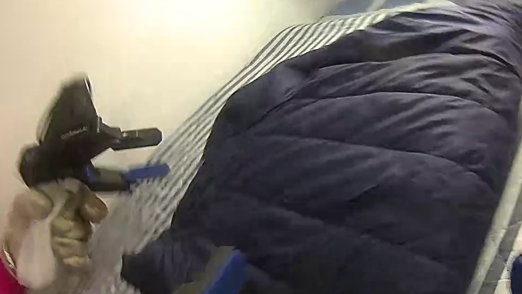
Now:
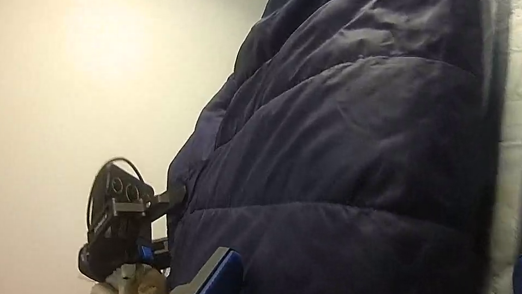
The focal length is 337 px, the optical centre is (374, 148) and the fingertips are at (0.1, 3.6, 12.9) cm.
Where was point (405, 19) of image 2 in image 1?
[495, 89]
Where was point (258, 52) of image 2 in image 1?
[362, 50]
